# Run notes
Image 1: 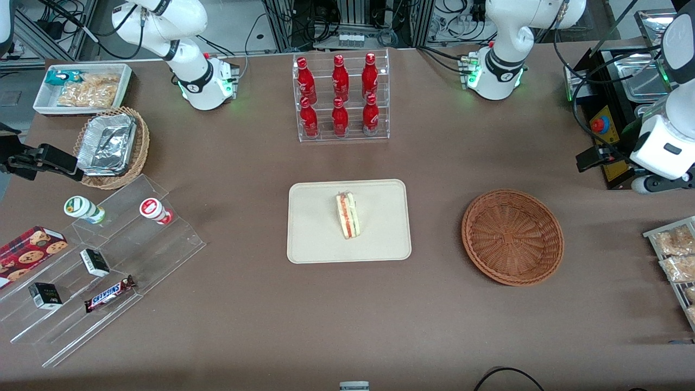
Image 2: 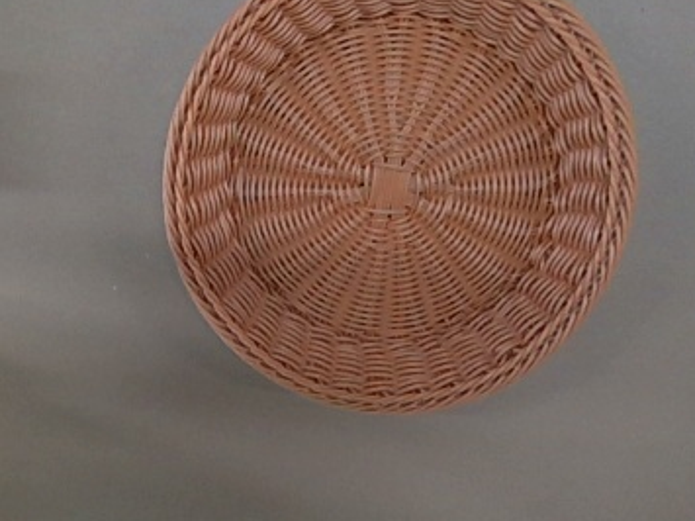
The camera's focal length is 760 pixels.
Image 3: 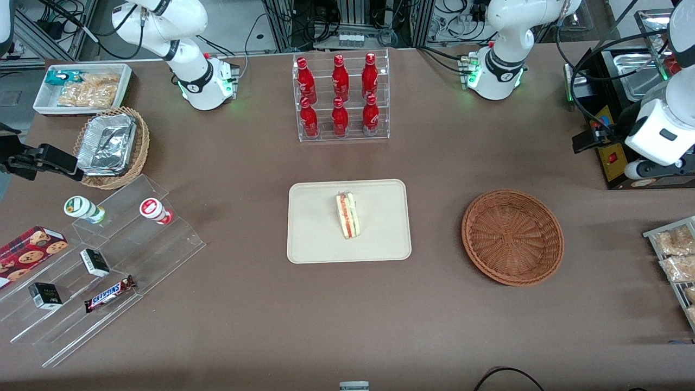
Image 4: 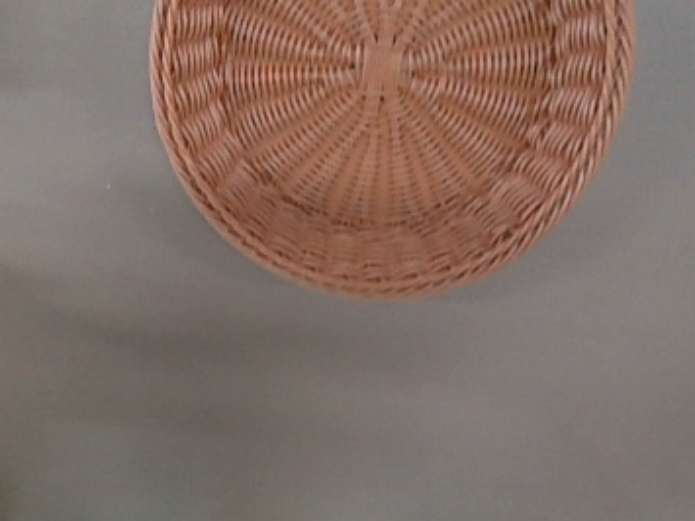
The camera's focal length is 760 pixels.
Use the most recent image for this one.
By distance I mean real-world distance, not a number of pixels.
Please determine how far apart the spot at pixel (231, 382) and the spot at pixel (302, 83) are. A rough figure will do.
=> Around 24 cm, point to point.
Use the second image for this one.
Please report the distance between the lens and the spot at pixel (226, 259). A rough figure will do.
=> The spot at pixel (226, 259) sits about 52 cm away.
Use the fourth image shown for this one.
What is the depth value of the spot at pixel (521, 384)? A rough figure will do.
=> I'd say 60 cm.
